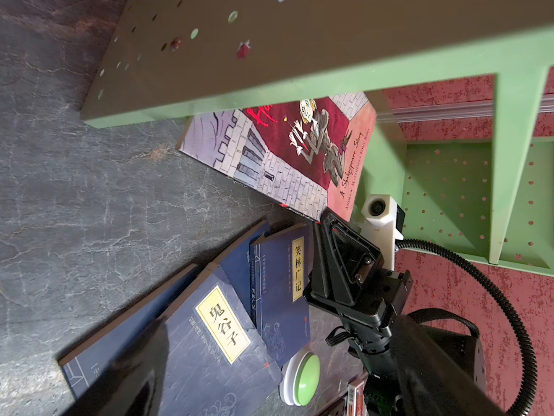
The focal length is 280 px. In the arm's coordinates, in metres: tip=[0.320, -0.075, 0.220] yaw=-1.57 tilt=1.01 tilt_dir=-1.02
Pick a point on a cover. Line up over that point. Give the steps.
Cover: at (223, 373)
Where the gripper would land: (63, 240)
Gap right in the picture ≈ 0.140 m
Gap up in the picture ≈ -0.164 m
Picture right, in the arm's axes = (cos(yaw), sin(yaw)) = (cos(-1.57), sin(-1.57)) = (0.001, -1.000)
Picture up, in the arm's axes = (-sin(yaw), cos(yaw)) = (1.000, 0.001)
Move = gap right × picture right + gap up × picture up = 0.140 × (0.001, -1.000) + (-0.164) × (1.000, 0.001) = (-0.164, -0.140) m
Goal = tip + move = (0.320, -0.075) + (-0.164, -0.140) = (0.156, -0.215) m
Length of the move = √((-0.164)² + (-0.140)²) = 0.216 m
Lined up already (within 0.02 m)? 0.216 ≥ 0.02, so no
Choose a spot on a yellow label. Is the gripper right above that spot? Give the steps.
Yellow label: at (215, 312)
Where the gripper would land: (63, 240)
Gap right in the picture ≈ 0.127 m
Gap up in the picture ≈ -0.093 m
Picture right, in the arm's axes = (cos(yaw), sin(yaw)) = (cos(-1.57), sin(-1.57)) = (0.001, -1.000)
Picture up, in the arm's axes = (-sin(yaw), cos(yaw)) = (1.000, 0.001)
Move = gap right × picture right + gap up × picture up = 0.127 × (0.001, -1.000) + (-0.093) × (1.000, 0.001) = (-0.093, -0.127) m
Goal = tip + move = (0.320, -0.075) + (-0.093, -0.127) = (0.227, -0.202) m
Length of the move = √((-0.093)² + (-0.127)²) = 0.157 m
Lined up (within 0.02 m)? 0.157 ≥ 0.02, so no
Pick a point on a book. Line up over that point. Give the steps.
Book: at (293, 147)
Where the gripper would land: (63, 240)
Gap right in the picture ≈ 0.119 m
Gap up in the picture ≈ 0.067 m
Picture right, in the arm's axes = (cos(yaw), sin(yaw)) = (cos(-1.57), sin(-1.57)) = (0.001, -1.000)
Picture up, in the arm's axes = (-sin(yaw), cos(yaw)) = (1.000, 0.001)
Move = gap right × picture right + gap up × picture up = 0.119 × (0.001, -1.000) + 0.067 × (1.000, 0.001) = (0.067, -0.119) m
Goal = tip + move = (0.320, -0.075) + (0.067, -0.119) = (0.387, -0.194) m
Length of the move = √(0.067² + (-0.119)²) = 0.137 m
Lined up already (within 0.02 m)? 0.137 ≥ 0.02, so no
